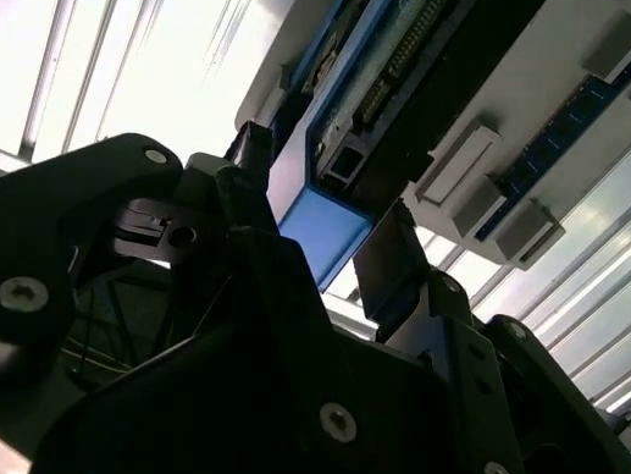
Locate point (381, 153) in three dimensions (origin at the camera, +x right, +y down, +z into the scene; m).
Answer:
(0.017, -0.021, 0.124)

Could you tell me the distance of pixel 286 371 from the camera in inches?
2.72

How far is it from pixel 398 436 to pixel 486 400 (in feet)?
0.060

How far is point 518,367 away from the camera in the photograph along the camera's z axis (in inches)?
4.36

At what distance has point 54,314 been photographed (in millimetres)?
64

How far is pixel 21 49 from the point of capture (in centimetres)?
25.1

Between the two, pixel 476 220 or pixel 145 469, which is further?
pixel 476 220

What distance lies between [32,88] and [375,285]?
9.41 inches

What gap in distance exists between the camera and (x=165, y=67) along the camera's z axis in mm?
260

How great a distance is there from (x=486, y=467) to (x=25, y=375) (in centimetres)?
6.6

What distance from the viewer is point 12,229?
0.071m

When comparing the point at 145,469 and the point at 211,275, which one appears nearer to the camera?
the point at 145,469

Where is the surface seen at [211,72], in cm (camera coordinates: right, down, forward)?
(-5.8, -9.2, 26.2)

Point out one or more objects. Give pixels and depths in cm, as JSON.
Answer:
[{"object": "disk", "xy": [413, 59], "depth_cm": 11.3}]

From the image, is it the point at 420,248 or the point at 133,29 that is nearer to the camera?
the point at 420,248

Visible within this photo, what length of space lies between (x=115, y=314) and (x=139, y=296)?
0.081 metres

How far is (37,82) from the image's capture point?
26.2 cm

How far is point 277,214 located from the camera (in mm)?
137
